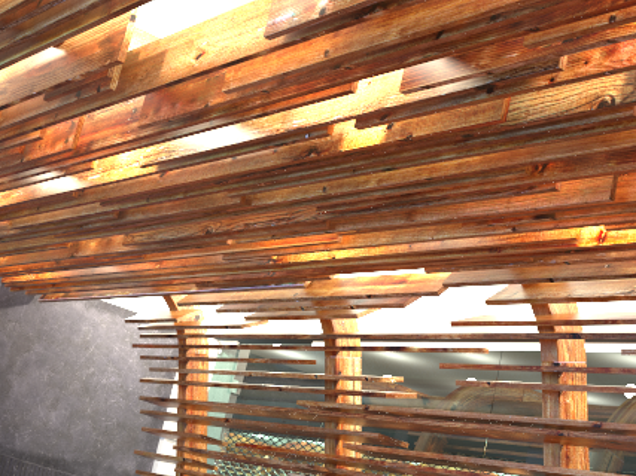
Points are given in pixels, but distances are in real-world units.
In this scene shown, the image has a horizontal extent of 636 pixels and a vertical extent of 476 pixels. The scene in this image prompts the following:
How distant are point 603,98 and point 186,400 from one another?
16.6 feet

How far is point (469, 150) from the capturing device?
4.49 meters

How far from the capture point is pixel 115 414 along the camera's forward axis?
1029cm

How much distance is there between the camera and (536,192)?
4721 mm

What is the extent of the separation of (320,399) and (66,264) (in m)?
2.26

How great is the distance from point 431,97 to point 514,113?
0.28 metres

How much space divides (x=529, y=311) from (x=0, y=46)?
4.36 metres

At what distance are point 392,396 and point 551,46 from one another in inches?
140

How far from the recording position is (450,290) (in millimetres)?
8617

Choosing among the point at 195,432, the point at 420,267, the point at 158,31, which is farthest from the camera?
the point at 195,432

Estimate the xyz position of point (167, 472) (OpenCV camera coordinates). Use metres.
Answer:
(-1.20, 1.85, 10.44)

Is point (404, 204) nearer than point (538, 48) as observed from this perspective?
No

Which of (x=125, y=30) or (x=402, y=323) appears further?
(x=402, y=323)

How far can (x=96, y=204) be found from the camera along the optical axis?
6.62 metres

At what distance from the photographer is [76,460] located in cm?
1007

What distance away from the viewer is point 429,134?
435 cm

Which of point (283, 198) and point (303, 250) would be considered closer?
point (283, 198)

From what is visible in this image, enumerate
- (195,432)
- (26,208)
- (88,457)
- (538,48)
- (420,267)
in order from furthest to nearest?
(88,457), (195,432), (26,208), (420,267), (538,48)

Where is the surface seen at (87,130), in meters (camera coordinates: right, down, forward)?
(-1.00, -0.47, 5.60)

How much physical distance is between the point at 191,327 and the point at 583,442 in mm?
3155

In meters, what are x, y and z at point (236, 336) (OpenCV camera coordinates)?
(-0.50, 0.60, 7.99)

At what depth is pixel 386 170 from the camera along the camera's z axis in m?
4.86

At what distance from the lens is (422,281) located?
6.60 metres
